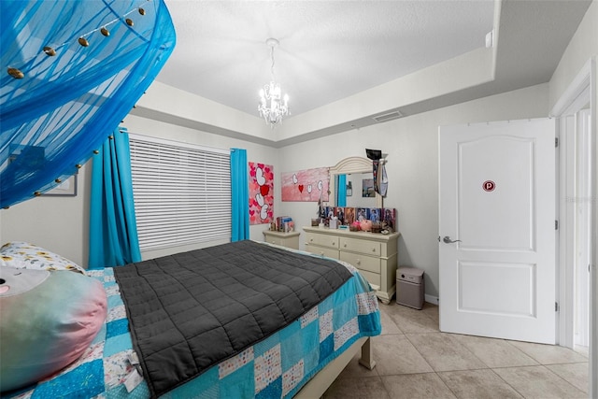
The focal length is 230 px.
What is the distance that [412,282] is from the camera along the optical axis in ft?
8.91

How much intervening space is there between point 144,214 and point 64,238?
2.38 feet

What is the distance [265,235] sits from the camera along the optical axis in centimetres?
417

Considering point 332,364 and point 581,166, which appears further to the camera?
point 581,166

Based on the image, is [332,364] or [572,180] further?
[572,180]

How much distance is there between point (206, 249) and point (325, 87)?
234 centimetres

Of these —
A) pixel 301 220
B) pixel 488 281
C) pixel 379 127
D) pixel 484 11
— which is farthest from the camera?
pixel 301 220

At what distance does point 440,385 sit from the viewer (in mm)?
1625

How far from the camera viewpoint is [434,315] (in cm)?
257

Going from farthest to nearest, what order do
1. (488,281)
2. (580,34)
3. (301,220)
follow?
(301,220) → (488,281) → (580,34)

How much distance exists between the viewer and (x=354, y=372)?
1782mm

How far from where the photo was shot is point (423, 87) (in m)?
2.50

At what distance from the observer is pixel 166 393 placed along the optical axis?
2.63 ft

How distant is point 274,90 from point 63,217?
244 cm

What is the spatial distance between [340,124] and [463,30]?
62.7 inches

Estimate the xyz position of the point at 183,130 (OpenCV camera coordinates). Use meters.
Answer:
(-1.59, -0.95, 3.19)

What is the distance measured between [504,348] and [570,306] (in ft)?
2.09

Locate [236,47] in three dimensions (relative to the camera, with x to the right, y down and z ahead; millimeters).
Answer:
(-559, -1371, 2084)

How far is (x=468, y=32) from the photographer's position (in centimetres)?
193

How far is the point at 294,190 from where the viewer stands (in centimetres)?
420

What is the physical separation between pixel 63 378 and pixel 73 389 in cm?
5

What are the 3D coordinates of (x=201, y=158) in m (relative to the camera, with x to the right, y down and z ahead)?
(-1.42, -0.60, 3.37)

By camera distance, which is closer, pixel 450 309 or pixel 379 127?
pixel 450 309
